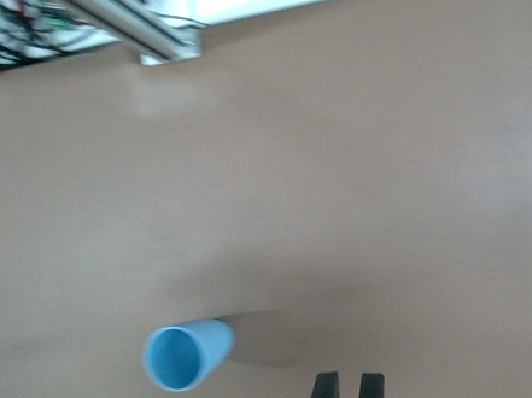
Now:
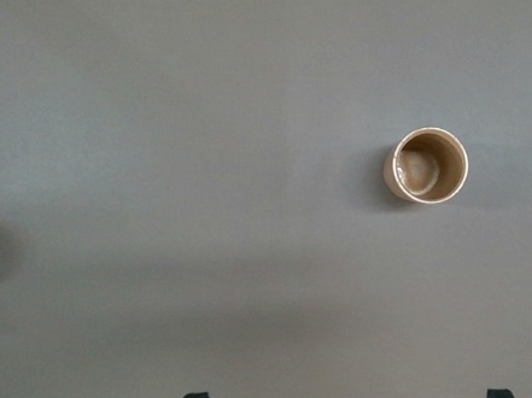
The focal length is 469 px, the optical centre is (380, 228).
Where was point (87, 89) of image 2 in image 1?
[328, 181]
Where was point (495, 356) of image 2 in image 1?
out of view
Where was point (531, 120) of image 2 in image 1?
out of view
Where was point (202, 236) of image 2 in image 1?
[447, 306]
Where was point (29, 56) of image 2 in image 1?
[276, 159]
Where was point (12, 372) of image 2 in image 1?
out of view
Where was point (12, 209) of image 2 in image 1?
[272, 299]
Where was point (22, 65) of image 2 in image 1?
[271, 169]
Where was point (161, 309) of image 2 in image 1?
[414, 382]
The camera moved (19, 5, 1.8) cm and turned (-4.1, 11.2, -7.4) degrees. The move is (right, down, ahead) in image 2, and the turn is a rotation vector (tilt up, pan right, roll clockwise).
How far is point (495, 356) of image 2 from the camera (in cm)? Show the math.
In image 1: out of view, so can't triangulate
Estimated depth: about 65.2 cm
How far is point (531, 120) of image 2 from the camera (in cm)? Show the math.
In image 1: out of view, so can't triangulate
Estimated depth: about 62.5 cm
